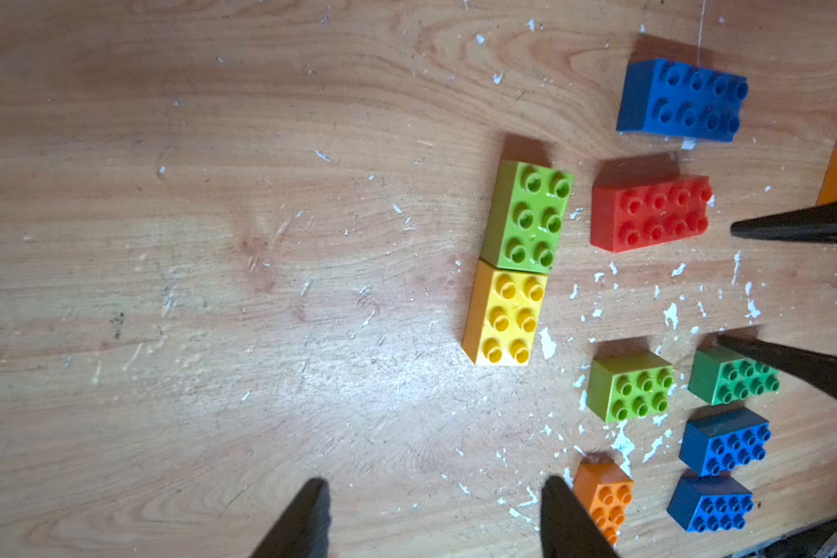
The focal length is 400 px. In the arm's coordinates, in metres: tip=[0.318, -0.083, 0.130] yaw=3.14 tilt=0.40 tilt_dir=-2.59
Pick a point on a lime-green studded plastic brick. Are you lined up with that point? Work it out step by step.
Lime-green studded plastic brick: pixel (533, 189)
Spot straight below the gripper: (354, 321)
Error right in the picture ≈ 0.083 m
Error up in the picture ≈ 0.060 m
Picture right, in the arm's axes = (cos(yaw), sin(yaw)) = (cos(3.14), sin(3.14)) = (-1.000, 0.002)
Picture up, in the arm's axes = (-sin(yaw), cos(yaw)) = (-0.002, -1.000)
Move = error right × picture right + error up × picture up = 0.083 × (-1.000, 0.002) + 0.060 × (-0.002, -1.000) = (-0.083, -0.060) m
Target = tip + move = (0.318, -0.083) + (-0.083, -0.060) = (0.235, -0.143) m
Length of the move = √((-0.083)² + (-0.060)²) = 0.102 m
Lined up (within 0.02 m)? 0.102 ≥ 0.02, so no
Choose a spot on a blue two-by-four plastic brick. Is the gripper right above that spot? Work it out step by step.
Blue two-by-four plastic brick: pixel (680, 100)
Spot straight below the gripper: (354, 321)
Error right in the picture ≈ 0.168 m
Error up in the picture ≈ 0.100 m
Picture right, in the arm's axes = (cos(yaw), sin(yaw)) = (cos(3.14), sin(3.14)) = (-1.000, 0.002)
Picture up, in the arm's axes = (-sin(yaw), cos(yaw)) = (-0.002, -1.000)
Move = error right × picture right + error up × picture up = 0.168 × (-1.000, 0.002) + 0.100 × (-0.002, -1.000) = (-0.168, -0.100) m
Target = tip + move = (0.318, -0.083) + (-0.168, -0.100) = (0.150, -0.183) m
Length of the move = √((-0.168)² + (-0.100)²) = 0.196 m
Lined up (within 0.02 m)? 0.196 ≥ 0.02, so no
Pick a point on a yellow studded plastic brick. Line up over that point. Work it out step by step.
Yellow studded plastic brick: pixel (506, 291)
Spot straight below the gripper: (354, 321)
Error right in the picture ≈ 0.072 m
Error up in the picture ≈ 0.013 m
Picture right, in the arm's axes = (cos(yaw), sin(yaw)) = (cos(3.14), sin(3.14)) = (-1.000, 0.002)
Picture up, in the arm's axes = (-sin(yaw), cos(yaw)) = (-0.002, -1.000)
Move = error right × picture right + error up × picture up = 0.072 × (-1.000, 0.002) + 0.013 × (-0.002, -1.000) = (-0.072, -0.013) m
Target = tip + move = (0.318, -0.083) + (-0.072, -0.013) = (0.246, -0.096) m
Length of the move = √((-0.072)² + (-0.013)²) = 0.073 m
Lined up already (within 0.02 m)? 0.073 ≥ 0.02, so no
